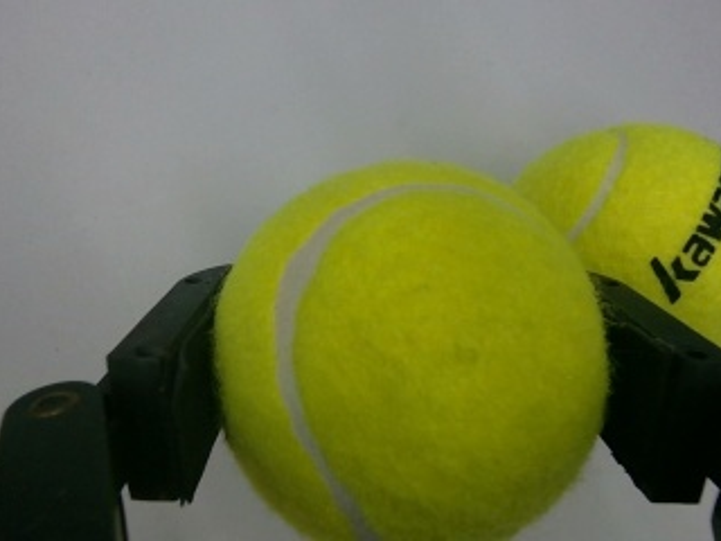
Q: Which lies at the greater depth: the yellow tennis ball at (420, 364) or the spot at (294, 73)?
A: spot at (294, 73)
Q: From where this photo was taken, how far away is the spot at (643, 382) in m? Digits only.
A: 0.073
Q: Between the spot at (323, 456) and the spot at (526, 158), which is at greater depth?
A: spot at (526, 158)
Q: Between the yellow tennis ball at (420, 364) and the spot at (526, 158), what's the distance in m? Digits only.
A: 0.126
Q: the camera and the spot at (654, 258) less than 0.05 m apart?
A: No
